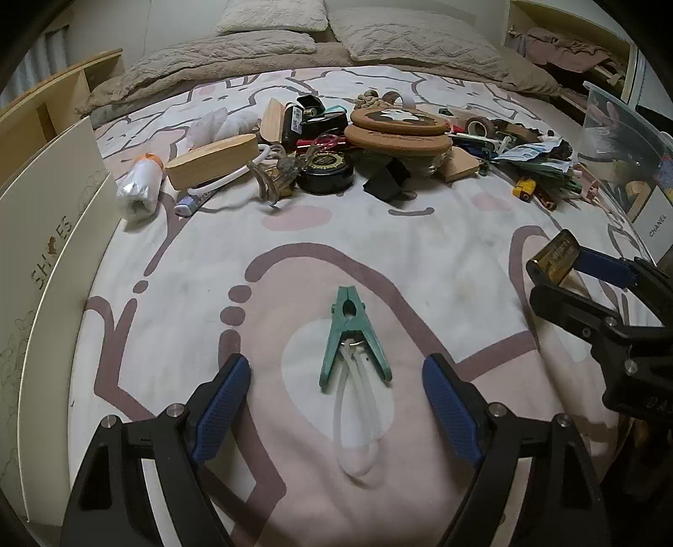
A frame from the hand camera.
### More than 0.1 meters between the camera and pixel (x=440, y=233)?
yes

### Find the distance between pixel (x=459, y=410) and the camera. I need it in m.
0.074

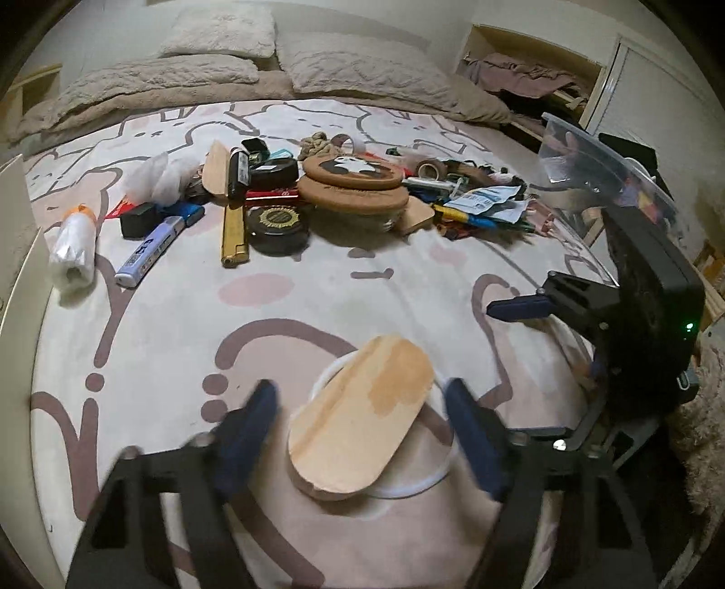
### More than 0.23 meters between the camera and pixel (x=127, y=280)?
no

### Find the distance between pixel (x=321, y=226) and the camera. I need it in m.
0.226

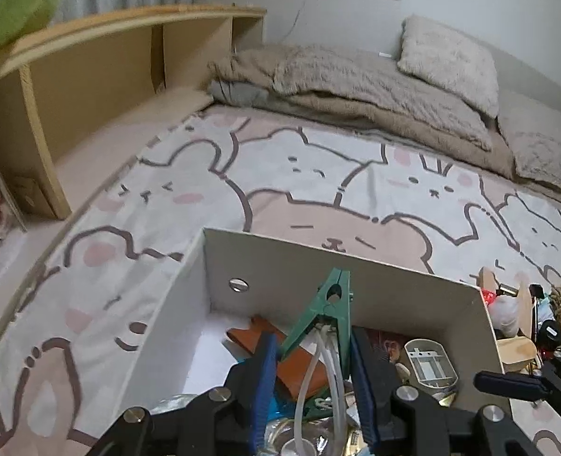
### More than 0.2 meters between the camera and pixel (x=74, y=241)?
yes

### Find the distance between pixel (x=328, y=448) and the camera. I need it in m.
0.172

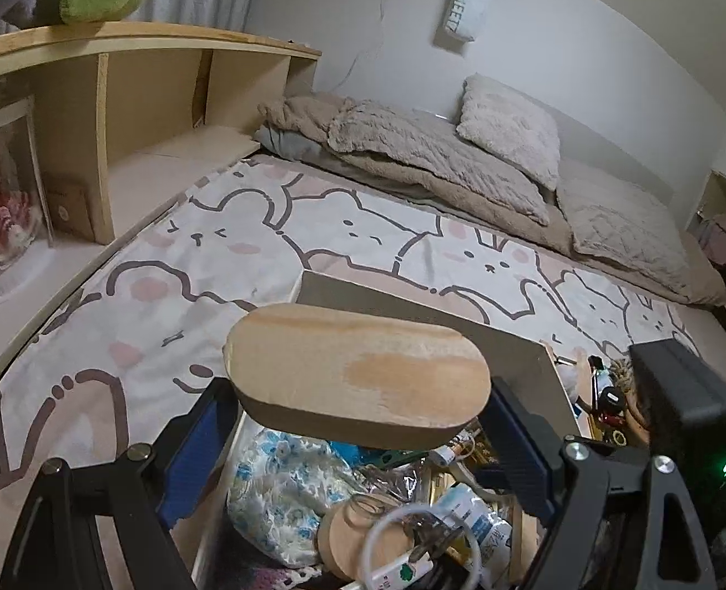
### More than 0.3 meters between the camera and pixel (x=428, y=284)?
yes

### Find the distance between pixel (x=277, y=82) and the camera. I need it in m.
0.800

